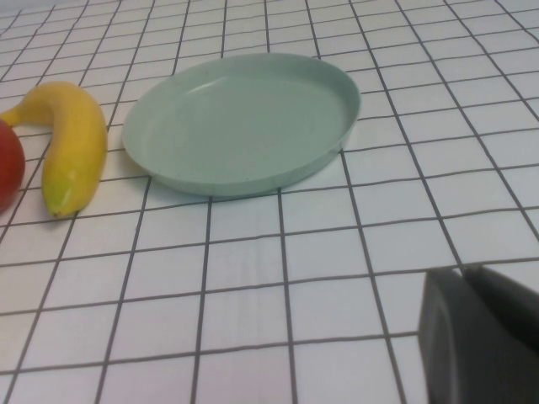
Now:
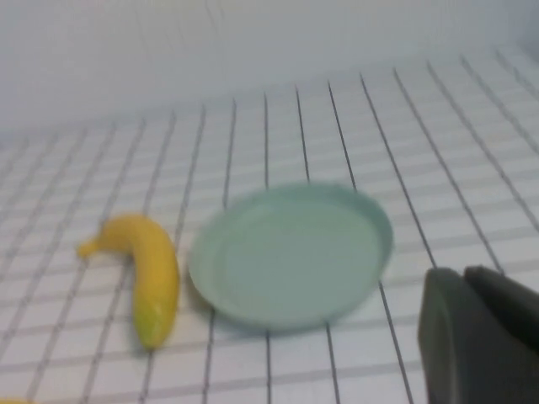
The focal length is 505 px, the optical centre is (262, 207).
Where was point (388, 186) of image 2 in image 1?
[358, 62]
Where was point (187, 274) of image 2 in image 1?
[122, 144]
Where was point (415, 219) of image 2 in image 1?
[386, 92]
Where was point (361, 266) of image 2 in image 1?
[322, 135]
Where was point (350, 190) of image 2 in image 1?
[314, 61]
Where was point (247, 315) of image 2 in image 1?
[186, 177]
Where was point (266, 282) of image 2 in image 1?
[213, 151]
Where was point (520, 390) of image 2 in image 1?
on the gripper
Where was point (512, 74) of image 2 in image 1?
out of view
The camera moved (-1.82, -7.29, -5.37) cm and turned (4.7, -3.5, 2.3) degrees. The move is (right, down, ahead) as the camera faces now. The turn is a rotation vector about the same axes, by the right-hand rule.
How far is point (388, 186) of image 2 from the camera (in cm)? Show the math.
Same point in image 1: (358, 62)
Lens distortion: small
With the camera's turn undone = (358, 62) rotated by (-4.7, 3.5, -2.3) degrees = (383, 100)
Parallax in y = 100 - 186 = -86 px
Pixels from centre = 100 - 207 = -107 px
Depth = (focal length * move down - pixels from centre * move ahead) / parallax = (505 * (-7.29) - (-107) * (-5.37)) / (-86) = (-3681.45 - 574.59) / (-86) = -4256.04 / (-86) = 49.5 cm
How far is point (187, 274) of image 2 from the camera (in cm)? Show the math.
Same point in image 1: (122, 144)
Lens distortion: small
With the camera's turn undone = (122, 144) rotated by (-4.7, 3.5, -2.3) degrees = (154, 191)
Parallax in y = 191 - 274 = -83 px
Pixels from centre = 191 - 207 = -16 px
Depth = (focal length * move down - pixels from centre * move ahead) / parallax = (505 * (-7.29) - (-16) * (-5.37)) / (-83) = (-3681.45 - 85.92) / (-83) = -3767.37 / (-83) = 45.4 cm
